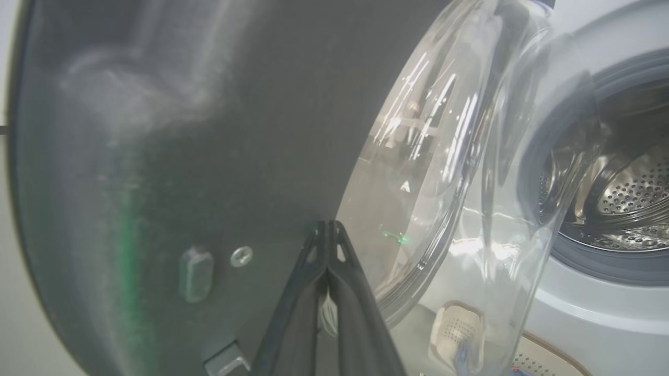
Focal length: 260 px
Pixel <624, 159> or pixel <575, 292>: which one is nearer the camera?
pixel <575, 292>

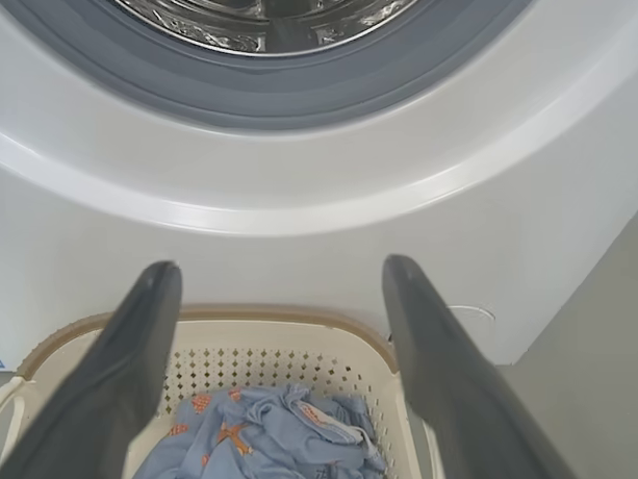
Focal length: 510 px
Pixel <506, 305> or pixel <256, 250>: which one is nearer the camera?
pixel <256, 250>

